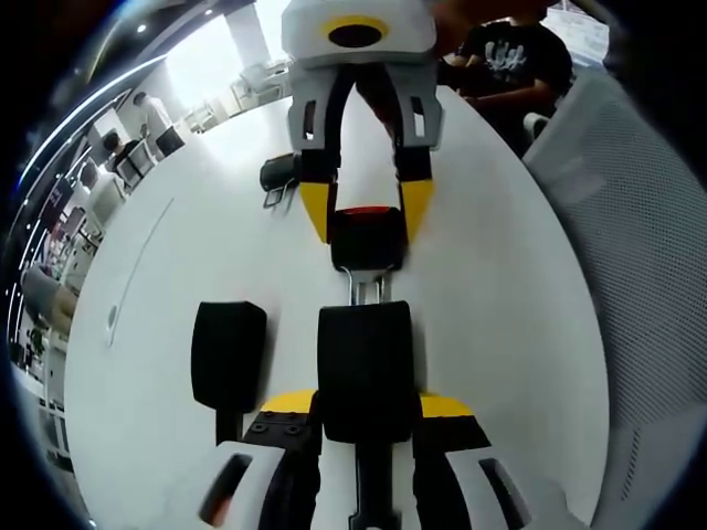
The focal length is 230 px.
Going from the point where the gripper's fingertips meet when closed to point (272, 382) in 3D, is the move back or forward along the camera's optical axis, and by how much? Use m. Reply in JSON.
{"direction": "forward", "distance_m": 0.029}

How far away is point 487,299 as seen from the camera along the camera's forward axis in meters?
0.154

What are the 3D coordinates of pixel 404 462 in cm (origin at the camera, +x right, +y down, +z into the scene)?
(2.5, 11.0, 11.1)

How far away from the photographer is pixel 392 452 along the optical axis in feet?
0.372

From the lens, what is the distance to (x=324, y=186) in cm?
14.3

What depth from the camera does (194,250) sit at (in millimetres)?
223

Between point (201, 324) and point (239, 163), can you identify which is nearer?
point (201, 324)

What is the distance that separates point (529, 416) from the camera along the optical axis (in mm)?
109

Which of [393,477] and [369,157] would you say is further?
[369,157]

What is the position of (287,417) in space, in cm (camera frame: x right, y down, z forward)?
(-3.1, 5.5, 7.9)

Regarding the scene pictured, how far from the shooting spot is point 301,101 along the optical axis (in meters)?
0.108

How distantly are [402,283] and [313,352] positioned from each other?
0.080m

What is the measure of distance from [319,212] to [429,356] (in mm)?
121

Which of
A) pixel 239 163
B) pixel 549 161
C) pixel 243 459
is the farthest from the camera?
pixel 239 163

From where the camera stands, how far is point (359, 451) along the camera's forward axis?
4.26 inches

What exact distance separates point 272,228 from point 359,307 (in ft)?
0.466

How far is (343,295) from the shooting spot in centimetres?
17.1

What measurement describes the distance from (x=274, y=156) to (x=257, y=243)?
17.4 centimetres

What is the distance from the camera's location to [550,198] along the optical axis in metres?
0.192

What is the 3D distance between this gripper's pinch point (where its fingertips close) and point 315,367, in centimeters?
4.8

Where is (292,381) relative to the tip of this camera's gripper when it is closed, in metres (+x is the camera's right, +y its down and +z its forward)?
(-0.053, 0.009, 0.029)

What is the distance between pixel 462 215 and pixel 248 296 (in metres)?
0.200

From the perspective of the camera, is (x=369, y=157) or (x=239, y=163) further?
(x=239, y=163)

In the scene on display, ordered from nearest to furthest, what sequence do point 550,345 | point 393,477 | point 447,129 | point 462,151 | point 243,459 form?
point 243,459 → point 393,477 → point 550,345 → point 462,151 → point 447,129

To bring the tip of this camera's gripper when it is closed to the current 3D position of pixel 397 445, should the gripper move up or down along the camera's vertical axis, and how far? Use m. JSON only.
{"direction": "down", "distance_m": 0.042}

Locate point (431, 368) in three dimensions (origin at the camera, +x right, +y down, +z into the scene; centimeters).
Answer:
(4.2, 5.5, 13.8)

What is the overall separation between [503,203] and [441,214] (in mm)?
72
